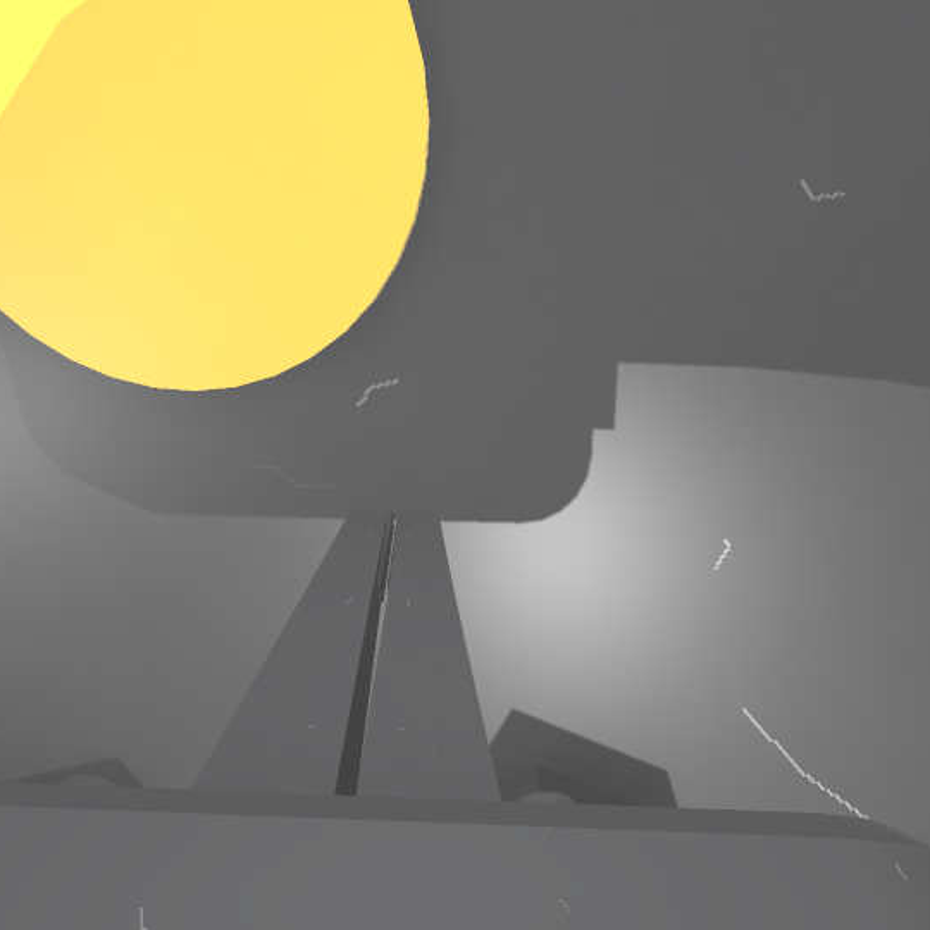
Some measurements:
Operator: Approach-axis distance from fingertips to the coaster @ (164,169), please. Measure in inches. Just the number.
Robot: 1.4
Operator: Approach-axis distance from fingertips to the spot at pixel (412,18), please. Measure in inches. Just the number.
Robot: 1.7
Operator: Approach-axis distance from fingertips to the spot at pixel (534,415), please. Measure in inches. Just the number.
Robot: 1.1
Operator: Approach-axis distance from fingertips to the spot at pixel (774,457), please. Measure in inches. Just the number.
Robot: 1.0
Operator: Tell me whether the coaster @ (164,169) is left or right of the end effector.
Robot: left
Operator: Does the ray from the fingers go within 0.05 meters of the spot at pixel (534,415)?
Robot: Yes.
